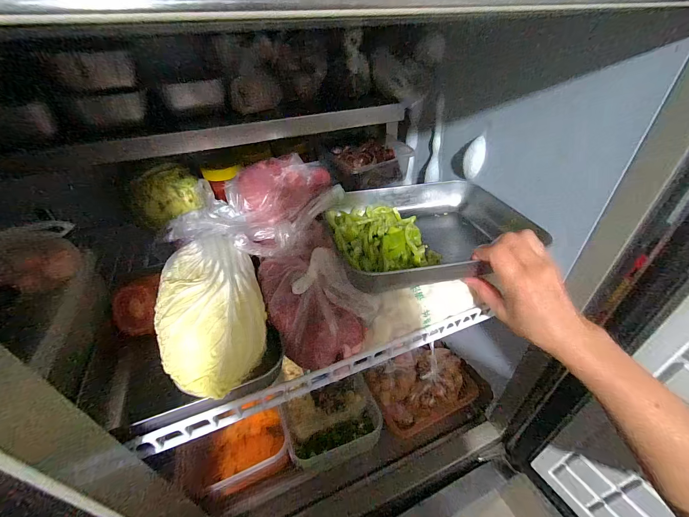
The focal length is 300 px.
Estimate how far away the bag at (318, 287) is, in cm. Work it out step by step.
Edges: (262, 258), (337, 362)
Physical size ≈ 14.9 cm
Size in the image = √((337 − 262)² + (362 − 258)²) = 128 px
Depth = focal length × physical size ÷ size in the image = 300 × 14.9 ÷ 128 = 34.9 cm
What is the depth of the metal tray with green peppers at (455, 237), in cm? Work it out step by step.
Edges: (345, 269), (551, 235)
Physical size ≈ 28.6 cm
Size in the image = √((551 − 345)² + (269 − 235)²) = 209 px
Depth = focal length × physical size ÷ size in the image = 300 × 28.6 ÷ 209 = 41.1 cm
